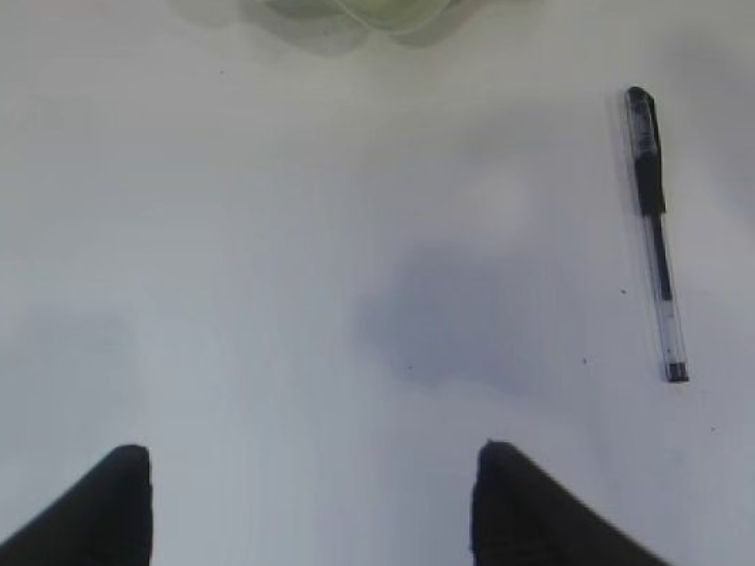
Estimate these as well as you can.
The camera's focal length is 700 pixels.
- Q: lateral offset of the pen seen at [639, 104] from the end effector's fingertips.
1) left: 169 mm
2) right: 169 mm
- 2) right: 169 mm
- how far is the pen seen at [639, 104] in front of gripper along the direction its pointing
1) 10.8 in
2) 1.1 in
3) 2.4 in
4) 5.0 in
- 1) 10.8 in
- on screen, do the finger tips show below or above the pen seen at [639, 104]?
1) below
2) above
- 1) below
